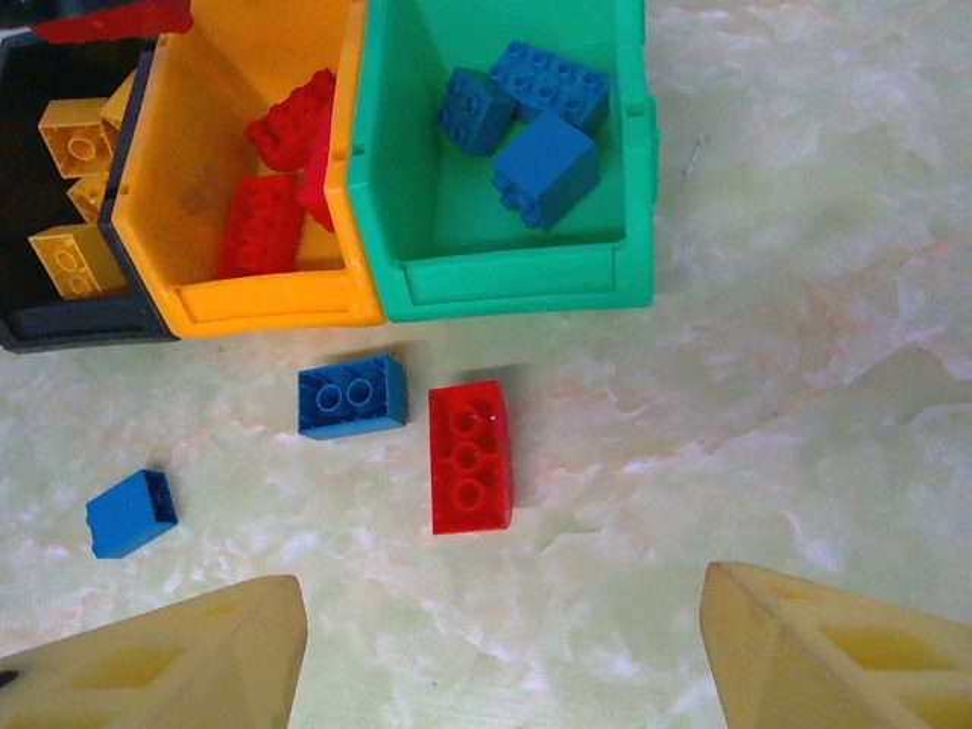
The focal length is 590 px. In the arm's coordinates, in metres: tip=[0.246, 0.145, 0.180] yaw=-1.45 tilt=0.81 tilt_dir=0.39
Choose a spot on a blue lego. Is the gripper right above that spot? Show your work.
Blue lego: pixel (353, 397)
Going straight down, the gripper lands at: (614, 581)
Error right in the image ≈ -0.113 m
Error up in the image ≈ 0.086 m
Image right, in the arm's axes = (cos(yaw), sin(yaw)) = (cos(-1.45), sin(-1.45)) = (0.121, -0.993)
Image up, in the arm's axes = (-sin(yaw), cos(yaw)) = (0.993, 0.121)
Move = error right × image right + error up × image up = -0.113 × (0.121, -0.993) + 0.086 × (0.993, 0.121) = (0.072, 0.123) m
Goal = tip + move = (0.246, 0.145) + (0.072, 0.123) = (0.318, 0.268) m
Distance to move = √(0.072² + 0.123²) = 0.143 m
Lined up (within 0.02 m)? 0.143 ≥ 0.02, so no
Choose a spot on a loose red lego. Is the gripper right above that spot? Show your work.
Loose red lego: pixel (470, 456)
Going straight down, the gripper lands at: (614, 581)
Error right in the image ≈ -0.056 m
Error up in the image ≈ 0.053 m
Image right, in the arm's axes = (cos(yaw), sin(yaw)) = (cos(-1.45), sin(-1.45)) = (0.121, -0.993)
Image up, in the arm's axes = (-sin(yaw), cos(yaw)) = (0.993, 0.121)
Move = error right × image right + error up × image up = -0.056 × (0.121, -0.993) + 0.053 × (0.993, 0.121) = (0.046, 0.062) m
Goal = tip + move = (0.246, 0.145) + (0.046, 0.062) = (0.292, 0.207) m
Distance to move = √(0.046² + 0.062²) = 0.077 m
Lined up (within 0.02 m)? 0.077 ≥ 0.02, so no
